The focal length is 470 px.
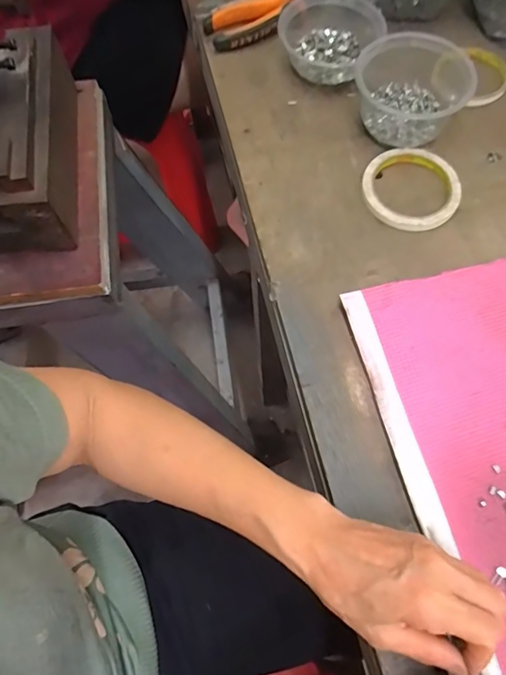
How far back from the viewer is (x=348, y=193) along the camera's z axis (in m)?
0.487

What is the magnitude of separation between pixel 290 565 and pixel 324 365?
175 mm

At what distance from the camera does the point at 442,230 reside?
473 mm

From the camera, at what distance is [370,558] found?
28.5 cm

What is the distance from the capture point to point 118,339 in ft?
2.065

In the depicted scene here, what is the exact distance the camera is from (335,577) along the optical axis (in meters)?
0.287

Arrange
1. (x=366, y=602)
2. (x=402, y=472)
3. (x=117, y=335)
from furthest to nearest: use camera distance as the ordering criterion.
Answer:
(x=117, y=335)
(x=402, y=472)
(x=366, y=602)

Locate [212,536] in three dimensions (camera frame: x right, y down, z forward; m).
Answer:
(-0.047, 0.231, 0.535)

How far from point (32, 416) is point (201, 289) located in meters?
0.854

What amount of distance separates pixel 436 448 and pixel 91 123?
0.548 m

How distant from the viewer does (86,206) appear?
0.550 m

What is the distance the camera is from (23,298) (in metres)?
0.506

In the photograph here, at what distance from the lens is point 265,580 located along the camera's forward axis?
501 mm

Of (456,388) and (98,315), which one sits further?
(98,315)

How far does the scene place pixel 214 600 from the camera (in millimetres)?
489

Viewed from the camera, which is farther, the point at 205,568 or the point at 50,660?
the point at 205,568

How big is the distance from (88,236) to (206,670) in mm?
472

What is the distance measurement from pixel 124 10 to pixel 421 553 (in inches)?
34.51

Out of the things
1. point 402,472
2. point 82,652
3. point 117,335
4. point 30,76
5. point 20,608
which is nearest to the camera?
point 20,608

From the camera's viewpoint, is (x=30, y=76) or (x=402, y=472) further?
(x=30, y=76)

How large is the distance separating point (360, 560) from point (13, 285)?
43.0 centimetres

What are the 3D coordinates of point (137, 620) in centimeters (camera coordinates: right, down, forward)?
(-10.1, 24.8, 40.4)

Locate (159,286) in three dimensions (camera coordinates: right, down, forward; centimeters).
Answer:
(-21.8, -11.8, 112.2)
